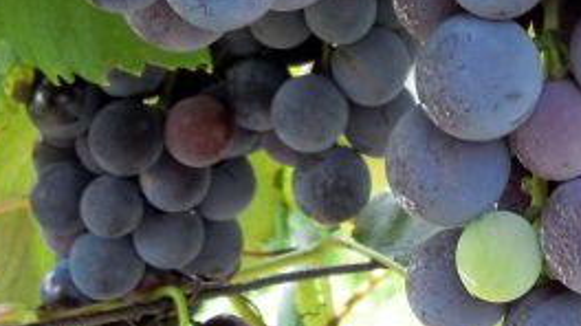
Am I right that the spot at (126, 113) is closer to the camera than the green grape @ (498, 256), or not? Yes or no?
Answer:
no
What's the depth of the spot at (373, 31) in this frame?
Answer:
41 centimetres
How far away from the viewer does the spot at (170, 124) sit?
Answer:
44 centimetres
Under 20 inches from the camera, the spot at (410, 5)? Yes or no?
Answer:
yes
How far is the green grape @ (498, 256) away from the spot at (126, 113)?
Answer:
16 centimetres
